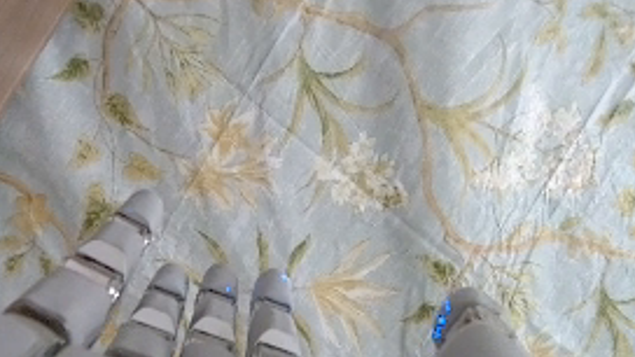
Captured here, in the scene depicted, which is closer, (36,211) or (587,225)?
(36,211)

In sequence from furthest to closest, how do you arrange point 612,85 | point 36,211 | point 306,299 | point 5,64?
point 612,85 > point 306,299 > point 36,211 > point 5,64

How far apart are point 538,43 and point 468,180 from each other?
14.6 cm

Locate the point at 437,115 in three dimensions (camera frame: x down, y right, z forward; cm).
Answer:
(-5.5, 11.9, 56.7)

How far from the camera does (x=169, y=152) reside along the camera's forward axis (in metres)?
0.512

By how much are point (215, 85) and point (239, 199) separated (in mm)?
106

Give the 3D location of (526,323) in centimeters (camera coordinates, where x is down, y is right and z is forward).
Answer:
(15.7, 23.6, 61.0)

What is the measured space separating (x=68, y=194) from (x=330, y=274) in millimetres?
279

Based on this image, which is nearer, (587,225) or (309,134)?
(309,134)

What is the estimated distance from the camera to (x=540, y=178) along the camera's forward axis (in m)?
0.605

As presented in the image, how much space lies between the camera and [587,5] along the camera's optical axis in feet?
2.001

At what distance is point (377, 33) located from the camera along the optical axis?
21.97 inches

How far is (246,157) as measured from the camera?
0.532 metres

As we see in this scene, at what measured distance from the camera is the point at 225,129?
52.7cm

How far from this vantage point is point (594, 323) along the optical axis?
63.5cm

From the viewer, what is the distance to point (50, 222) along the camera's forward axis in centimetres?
48.2

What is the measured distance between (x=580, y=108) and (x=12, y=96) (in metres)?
0.579

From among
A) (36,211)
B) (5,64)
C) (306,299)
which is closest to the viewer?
(5,64)

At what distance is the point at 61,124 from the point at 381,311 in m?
0.377

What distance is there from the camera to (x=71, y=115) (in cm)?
48.8

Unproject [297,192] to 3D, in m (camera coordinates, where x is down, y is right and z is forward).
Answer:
(0.016, -0.023, 0.548)

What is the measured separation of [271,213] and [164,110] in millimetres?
143

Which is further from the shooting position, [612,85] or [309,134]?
[612,85]
